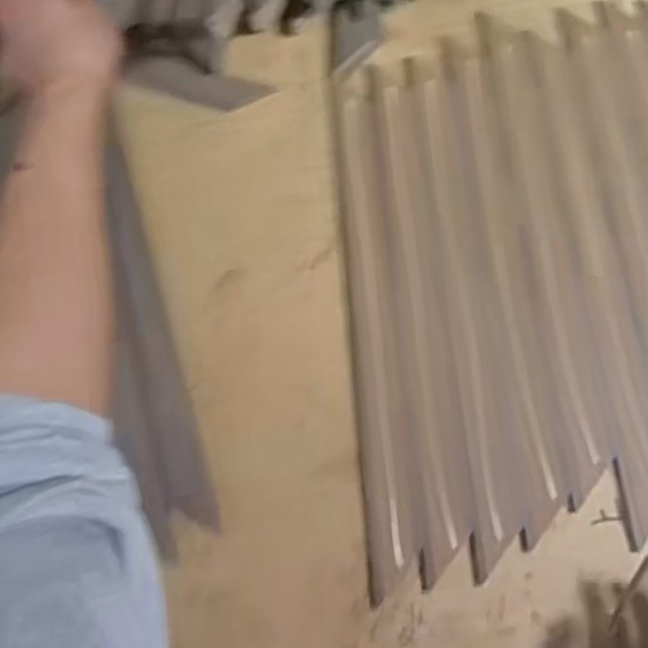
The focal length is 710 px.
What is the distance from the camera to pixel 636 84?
2.341 ft

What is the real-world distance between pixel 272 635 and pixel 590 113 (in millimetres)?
588

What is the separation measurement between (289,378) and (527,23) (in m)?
0.471

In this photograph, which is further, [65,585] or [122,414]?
[122,414]

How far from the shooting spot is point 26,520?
0.951ft

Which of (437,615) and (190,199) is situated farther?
(190,199)

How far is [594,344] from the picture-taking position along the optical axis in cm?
66.9

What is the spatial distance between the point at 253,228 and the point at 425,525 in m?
0.331

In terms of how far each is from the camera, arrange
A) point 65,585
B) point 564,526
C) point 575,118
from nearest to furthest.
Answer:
1. point 65,585
2. point 564,526
3. point 575,118

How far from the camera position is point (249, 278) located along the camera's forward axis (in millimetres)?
744

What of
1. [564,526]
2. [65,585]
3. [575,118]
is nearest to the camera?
[65,585]

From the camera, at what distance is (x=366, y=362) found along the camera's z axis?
0.699 meters

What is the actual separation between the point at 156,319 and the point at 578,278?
42.4cm

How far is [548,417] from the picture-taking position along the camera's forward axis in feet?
2.194

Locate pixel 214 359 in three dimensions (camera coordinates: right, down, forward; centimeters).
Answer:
(-10.8, 3.0, 73.8)

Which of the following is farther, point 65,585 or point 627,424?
point 627,424

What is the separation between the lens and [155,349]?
742 millimetres

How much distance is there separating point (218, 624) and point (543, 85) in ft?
2.015

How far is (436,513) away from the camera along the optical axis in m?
0.672

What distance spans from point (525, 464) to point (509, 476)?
18mm

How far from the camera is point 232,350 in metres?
0.735

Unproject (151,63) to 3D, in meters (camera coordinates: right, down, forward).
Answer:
(-0.197, -0.299, 0.782)

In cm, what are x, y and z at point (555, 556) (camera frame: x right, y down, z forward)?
(20.2, 19.4, 65.4)
